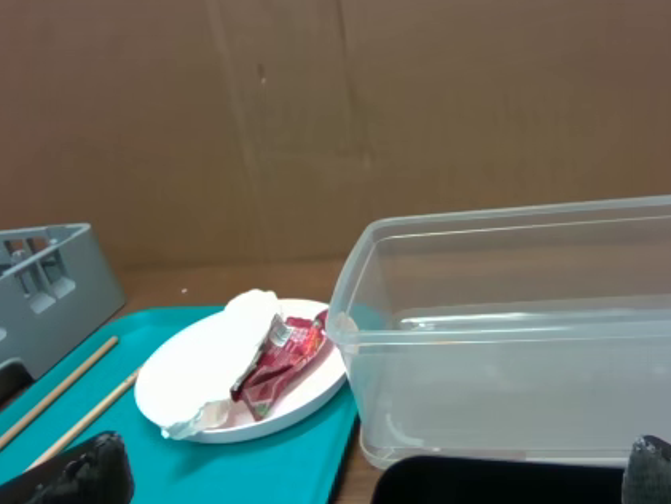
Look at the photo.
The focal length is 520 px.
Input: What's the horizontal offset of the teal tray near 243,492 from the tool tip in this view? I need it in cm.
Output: 8.6 centimetres to the left
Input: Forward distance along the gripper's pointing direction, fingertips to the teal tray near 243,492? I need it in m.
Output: around 0.172 metres
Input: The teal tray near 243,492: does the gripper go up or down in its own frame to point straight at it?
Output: down
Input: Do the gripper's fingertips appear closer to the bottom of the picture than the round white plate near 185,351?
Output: yes
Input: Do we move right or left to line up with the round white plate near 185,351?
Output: left
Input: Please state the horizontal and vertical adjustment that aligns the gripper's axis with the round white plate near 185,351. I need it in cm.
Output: 17.1 centimetres to the left / 18.5 centimetres down
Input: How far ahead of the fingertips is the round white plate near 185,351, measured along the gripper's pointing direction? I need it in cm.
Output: around 31.8 centimetres
